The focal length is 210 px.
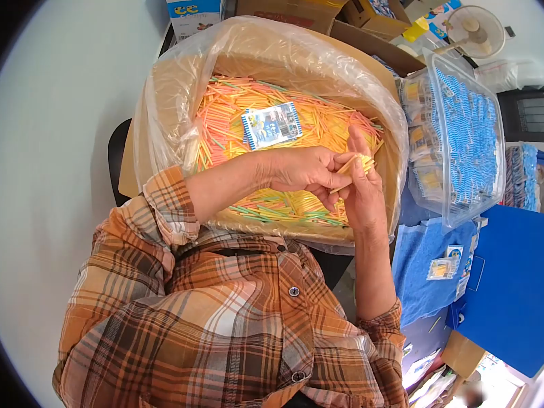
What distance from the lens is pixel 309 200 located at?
0.397 meters

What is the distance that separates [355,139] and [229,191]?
205mm

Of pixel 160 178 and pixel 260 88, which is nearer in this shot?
pixel 160 178

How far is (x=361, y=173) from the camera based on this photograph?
10.16 inches

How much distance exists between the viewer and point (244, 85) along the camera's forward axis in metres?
0.339

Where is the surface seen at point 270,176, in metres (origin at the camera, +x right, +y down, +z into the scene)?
(-0.002, -0.034, 0.264)

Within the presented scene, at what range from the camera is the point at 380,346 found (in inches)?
9.04

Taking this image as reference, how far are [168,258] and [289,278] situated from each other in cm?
14.5

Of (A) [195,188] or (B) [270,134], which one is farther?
(B) [270,134]

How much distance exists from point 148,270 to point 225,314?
0.097 metres

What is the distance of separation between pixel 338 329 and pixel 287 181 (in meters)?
0.198

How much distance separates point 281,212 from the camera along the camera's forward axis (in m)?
0.372

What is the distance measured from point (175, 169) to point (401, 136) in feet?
1.242

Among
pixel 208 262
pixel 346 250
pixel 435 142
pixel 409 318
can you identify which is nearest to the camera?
pixel 208 262

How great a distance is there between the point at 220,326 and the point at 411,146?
0.452 meters

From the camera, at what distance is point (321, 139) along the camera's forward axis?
0.404m

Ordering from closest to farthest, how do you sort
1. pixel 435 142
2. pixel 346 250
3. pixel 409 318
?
pixel 435 142 → pixel 346 250 → pixel 409 318

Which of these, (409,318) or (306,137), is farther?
(409,318)

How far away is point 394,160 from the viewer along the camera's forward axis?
0.352 meters

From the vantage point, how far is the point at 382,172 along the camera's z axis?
0.389 metres

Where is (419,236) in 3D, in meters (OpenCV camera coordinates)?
(0.346, 0.079, 0.403)

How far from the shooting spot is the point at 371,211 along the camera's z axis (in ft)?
0.872

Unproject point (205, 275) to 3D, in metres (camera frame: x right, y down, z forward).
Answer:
(-0.072, 0.076, 0.208)
